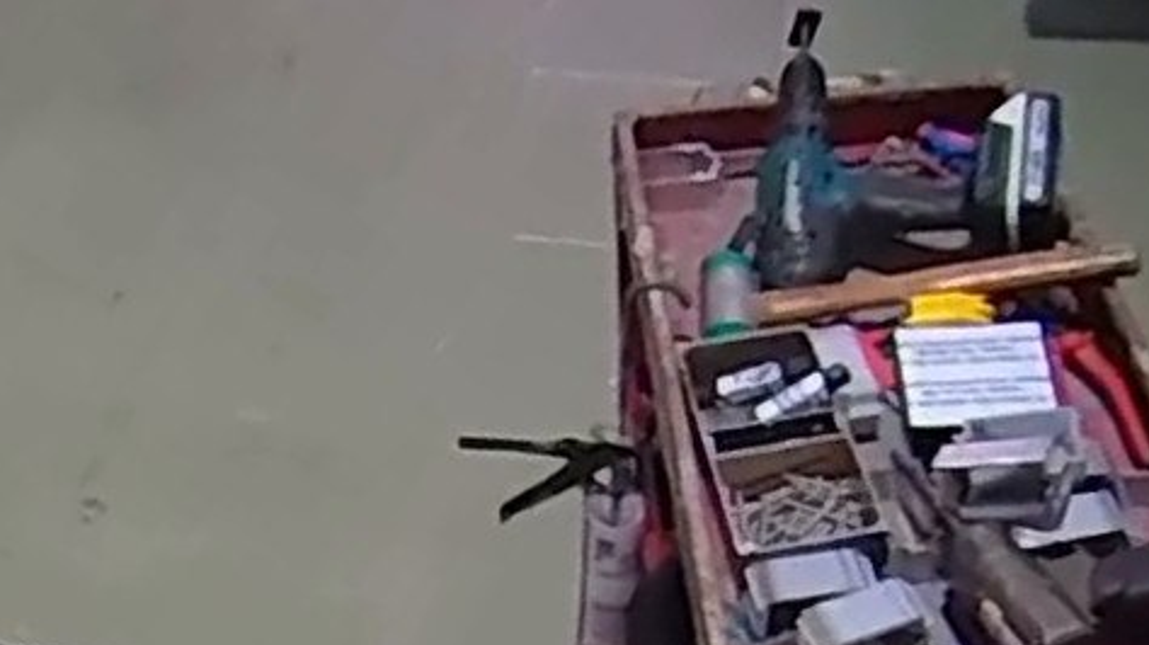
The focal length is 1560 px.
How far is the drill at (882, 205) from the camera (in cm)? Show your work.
Edge pixels: (759, 161), (1060, 161)
Actual size ≈ 24.7 cm
Size in pixels = 1060 - 759 = 301 px
Distance from the camera = focal length × actual size / size in pixels = 1560 × 24.7 / 301 = 128.0 cm
